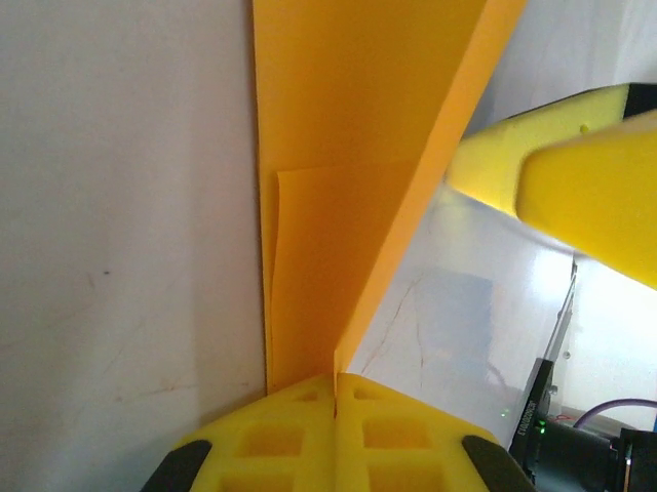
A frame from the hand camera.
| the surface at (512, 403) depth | 33.1 centimetres. |
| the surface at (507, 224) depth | 22.8 centimetres. |
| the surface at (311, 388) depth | 8.2 centimetres. |
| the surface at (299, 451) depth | 6.7 centimetres. |
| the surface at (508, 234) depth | 23.4 centimetres. |
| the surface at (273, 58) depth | 7.0 centimetres. |
